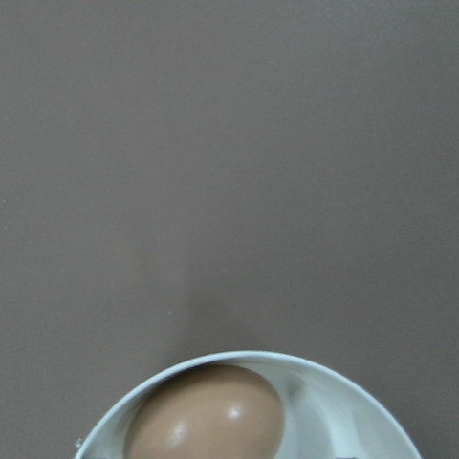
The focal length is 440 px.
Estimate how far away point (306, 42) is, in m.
0.202
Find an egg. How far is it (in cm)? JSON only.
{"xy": [217, 411], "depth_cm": 15.0}
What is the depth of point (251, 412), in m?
0.152
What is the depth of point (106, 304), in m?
0.190
